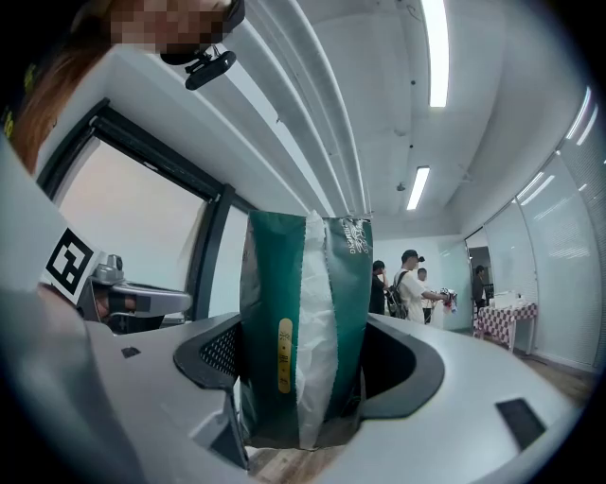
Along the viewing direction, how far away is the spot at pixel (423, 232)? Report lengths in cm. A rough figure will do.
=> 307 cm.
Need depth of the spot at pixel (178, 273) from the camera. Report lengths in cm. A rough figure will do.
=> It's 59 cm away.
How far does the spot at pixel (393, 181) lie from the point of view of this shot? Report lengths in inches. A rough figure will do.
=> 98 in.
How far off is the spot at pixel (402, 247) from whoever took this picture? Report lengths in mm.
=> Looks like 3229 mm.
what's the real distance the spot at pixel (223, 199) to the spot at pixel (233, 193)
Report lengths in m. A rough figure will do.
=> Just about 0.09 m.
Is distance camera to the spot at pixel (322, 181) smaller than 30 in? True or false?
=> false
